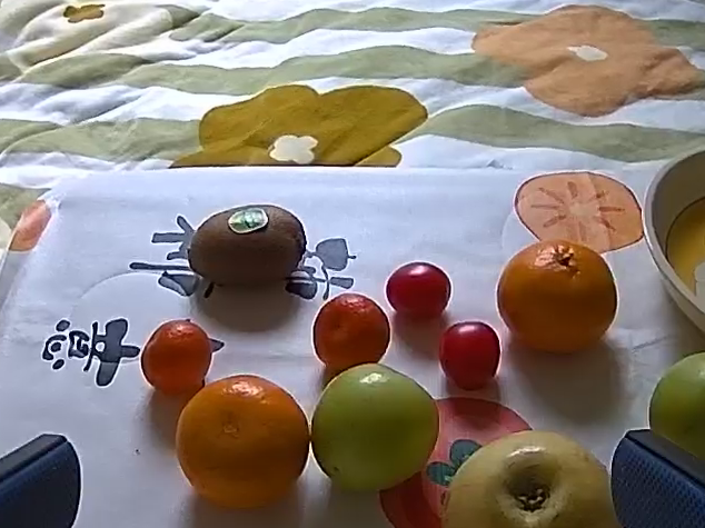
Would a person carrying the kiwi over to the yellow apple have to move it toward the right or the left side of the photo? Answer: right
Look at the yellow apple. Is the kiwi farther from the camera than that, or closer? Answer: farther
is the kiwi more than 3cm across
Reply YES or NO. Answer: YES
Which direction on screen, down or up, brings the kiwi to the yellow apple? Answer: down
